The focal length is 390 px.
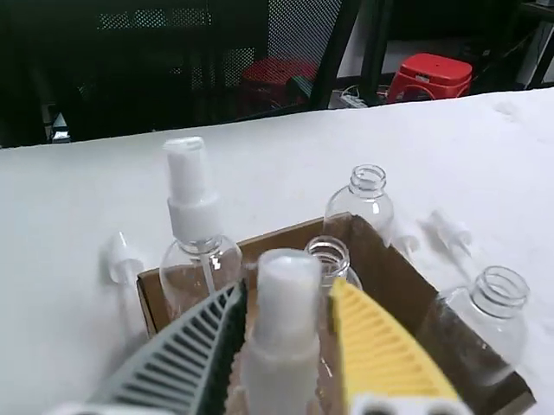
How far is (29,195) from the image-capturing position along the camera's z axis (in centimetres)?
38.0

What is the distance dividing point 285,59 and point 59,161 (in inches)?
14.64

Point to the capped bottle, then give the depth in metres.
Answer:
[197, 258], 0.181 metres

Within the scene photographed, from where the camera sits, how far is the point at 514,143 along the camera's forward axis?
1.612ft

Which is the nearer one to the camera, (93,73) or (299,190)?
(299,190)

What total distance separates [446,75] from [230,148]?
1.471 m

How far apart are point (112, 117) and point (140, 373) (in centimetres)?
62.3

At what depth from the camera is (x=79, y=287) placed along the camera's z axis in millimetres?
296

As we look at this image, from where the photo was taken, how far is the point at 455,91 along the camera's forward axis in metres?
1.633

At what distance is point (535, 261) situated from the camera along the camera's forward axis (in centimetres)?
33.0

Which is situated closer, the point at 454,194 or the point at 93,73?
the point at 454,194

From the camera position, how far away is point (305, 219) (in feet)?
1.196

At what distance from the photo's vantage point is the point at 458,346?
19.0 centimetres

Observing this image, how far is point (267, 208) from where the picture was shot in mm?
374

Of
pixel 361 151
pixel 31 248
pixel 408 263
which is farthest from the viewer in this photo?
pixel 361 151

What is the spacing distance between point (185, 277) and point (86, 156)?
0.320 meters

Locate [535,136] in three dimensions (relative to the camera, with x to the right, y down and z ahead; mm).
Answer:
(334, -95, 508)

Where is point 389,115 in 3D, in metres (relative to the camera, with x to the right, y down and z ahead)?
(0.154, -0.129, 0.536)
